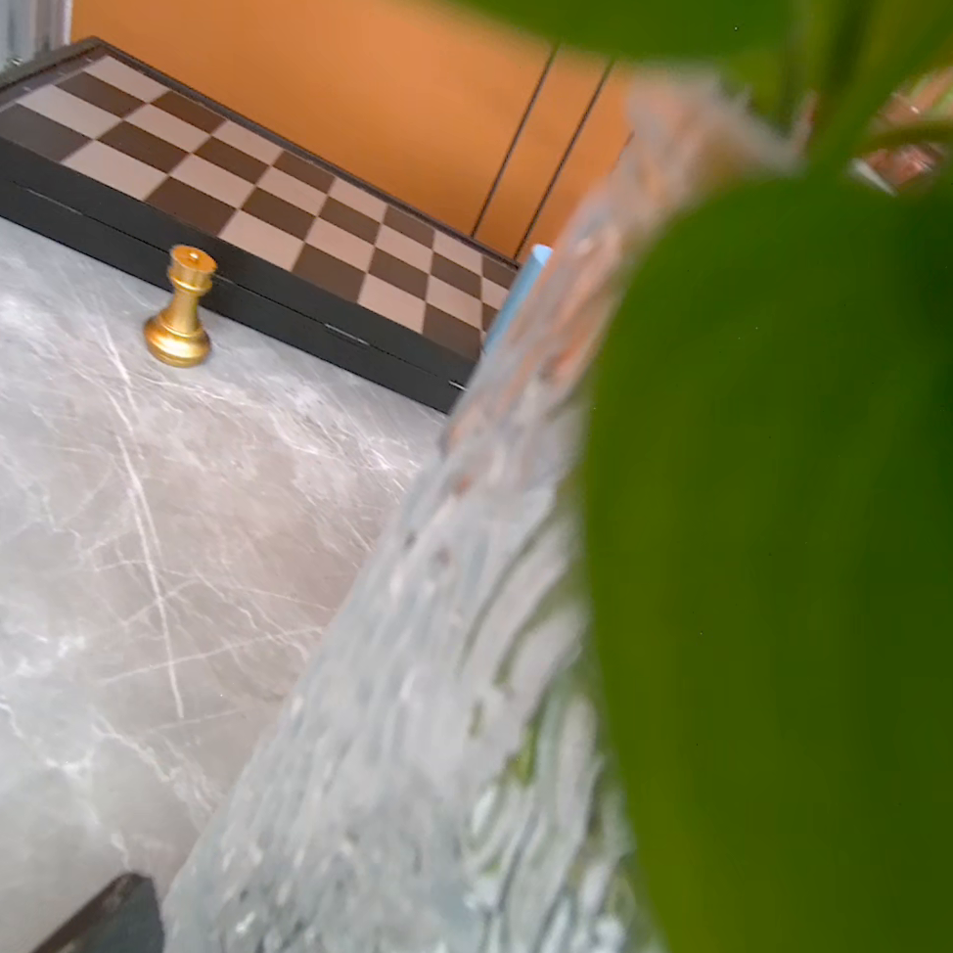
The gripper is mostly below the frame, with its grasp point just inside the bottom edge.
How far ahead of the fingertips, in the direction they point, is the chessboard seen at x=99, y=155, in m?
Around 0.298m to go.

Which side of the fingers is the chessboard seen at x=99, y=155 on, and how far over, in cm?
My estimate is 18.1cm to the left.

